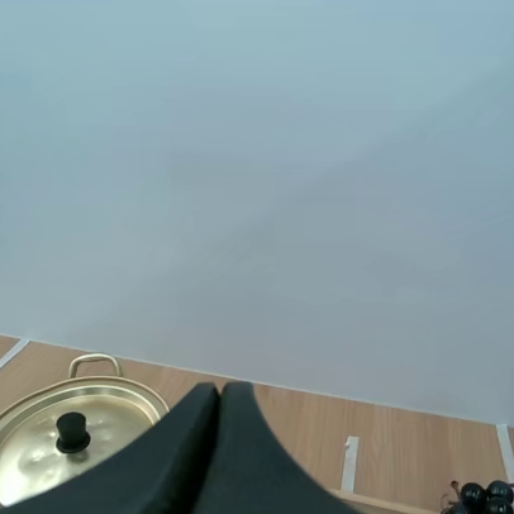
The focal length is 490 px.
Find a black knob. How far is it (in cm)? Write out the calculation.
Position in the image: (74, 439)
Edge pixels: (65, 413), (75, 451)
Apparent span = √((75 - 65)² + (451 - 413)²) = 39 px
Actual span ≈ 3.3 cm
Distance = focal length × actual span / apparent span = 490 × 3.3 / 39 = 41.5 cm
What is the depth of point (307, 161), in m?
0.458
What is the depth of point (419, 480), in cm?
48.7
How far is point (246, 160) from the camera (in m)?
0.470
